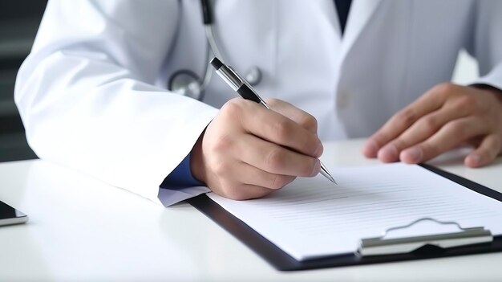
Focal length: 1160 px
How far from the camera would you say the surface at [394, 162] is?
A) 105.8 cm
B) 23.6 cm
C) 223.9 cm
D) 50.0 cm
A)
For my depth test, please say which of the clipboard clip @ [422, 240] and the pen clip @ [248, 87] is the farther object.
A) the clipboard clip
B) the pen clip
B)
Which lies at a shorter distance from the camera: the surface at [58, 121] or the silver pen @ [248, 93]?
A) the surface at [58, 121]
B) the silver pen @ [248, 93]
B)
